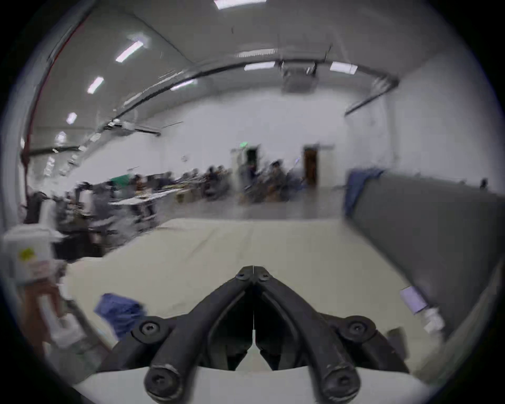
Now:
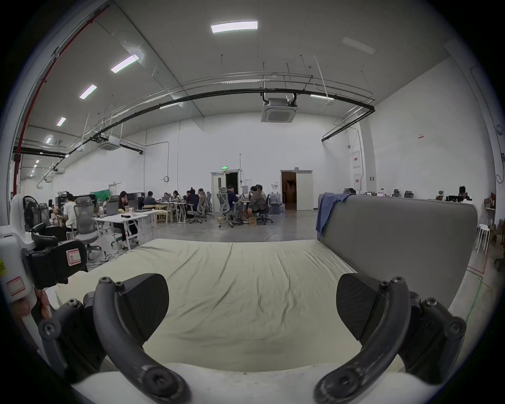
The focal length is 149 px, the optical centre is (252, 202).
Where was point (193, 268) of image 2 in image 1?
[212, 249]
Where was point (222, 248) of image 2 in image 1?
[241, 226]
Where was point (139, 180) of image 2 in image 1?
[156, 162]
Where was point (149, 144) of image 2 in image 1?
[165, 126]
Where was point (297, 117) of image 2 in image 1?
[319, 88]
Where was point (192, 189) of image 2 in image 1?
[212, 167]
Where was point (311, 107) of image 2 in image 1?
[333, 77]
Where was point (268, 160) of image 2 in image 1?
[289, 135]
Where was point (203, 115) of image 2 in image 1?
[219, 90]
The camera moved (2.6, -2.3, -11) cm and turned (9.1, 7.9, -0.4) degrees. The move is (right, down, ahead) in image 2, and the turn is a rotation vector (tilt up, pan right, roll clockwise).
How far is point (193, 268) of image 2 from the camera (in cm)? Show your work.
In image 1: (212, 249)
Lens distortion: too large to triangulate
Depth by eye ≈ 98.3 cm
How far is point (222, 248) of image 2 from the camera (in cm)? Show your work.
In image 1: (241, 226)
Lens distortion: small
With the camera's turn undone = (241, 226) rotated by (-9.1, -7.9, 0.4) degrees = (219, 252)
Parallax in y = 252 − 248 = 4 px, too small to triangulate
Depth by eye ≈ 142.6 cm
